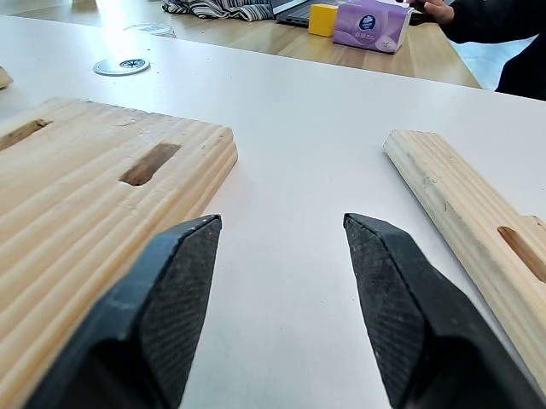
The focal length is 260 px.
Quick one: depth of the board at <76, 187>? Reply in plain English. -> Close to 133 mm.
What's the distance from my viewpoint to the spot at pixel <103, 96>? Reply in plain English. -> 260 mm from the camera.
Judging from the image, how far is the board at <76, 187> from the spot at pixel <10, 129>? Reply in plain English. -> Around 88 mm, point to point.
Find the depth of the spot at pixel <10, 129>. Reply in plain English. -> 166 mm.
